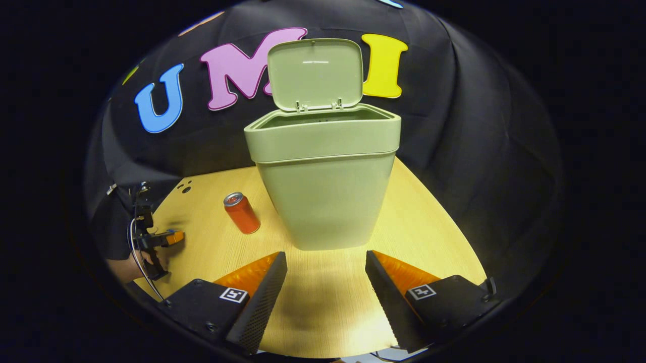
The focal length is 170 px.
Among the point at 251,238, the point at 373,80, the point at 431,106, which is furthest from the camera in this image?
the point at 431,106

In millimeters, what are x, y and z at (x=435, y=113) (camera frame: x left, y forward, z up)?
(-486, 507, 360)

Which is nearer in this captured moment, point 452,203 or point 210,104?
point 210,104

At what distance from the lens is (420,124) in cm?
55.7

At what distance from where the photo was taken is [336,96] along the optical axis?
306 millimetres

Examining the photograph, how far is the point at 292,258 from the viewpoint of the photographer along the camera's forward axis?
1.069 feet

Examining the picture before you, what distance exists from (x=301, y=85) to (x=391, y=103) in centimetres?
38.2

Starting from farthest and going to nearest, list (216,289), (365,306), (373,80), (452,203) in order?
1. (452,203)
2. (373,80)
3. (365,306)
4. (216,289)

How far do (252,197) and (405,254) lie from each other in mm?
505

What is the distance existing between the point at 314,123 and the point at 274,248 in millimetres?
331

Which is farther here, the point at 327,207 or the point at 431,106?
the point at 431,106

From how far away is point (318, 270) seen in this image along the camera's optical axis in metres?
0.29

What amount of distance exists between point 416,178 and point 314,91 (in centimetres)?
46.6

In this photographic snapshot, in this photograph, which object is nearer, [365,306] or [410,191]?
[365,306]

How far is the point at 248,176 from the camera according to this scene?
2.173 feet

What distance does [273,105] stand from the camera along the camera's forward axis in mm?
479

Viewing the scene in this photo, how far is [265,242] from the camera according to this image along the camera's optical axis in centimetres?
37.2

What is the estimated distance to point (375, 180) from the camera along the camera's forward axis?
0.21 m

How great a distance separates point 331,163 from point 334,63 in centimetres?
27.8

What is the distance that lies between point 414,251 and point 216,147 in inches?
31.85

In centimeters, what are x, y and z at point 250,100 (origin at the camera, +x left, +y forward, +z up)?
(24.8, 44.7, 33.9)

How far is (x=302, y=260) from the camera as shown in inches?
12.60

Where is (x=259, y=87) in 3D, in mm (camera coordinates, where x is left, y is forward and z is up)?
(210, 418, 374)
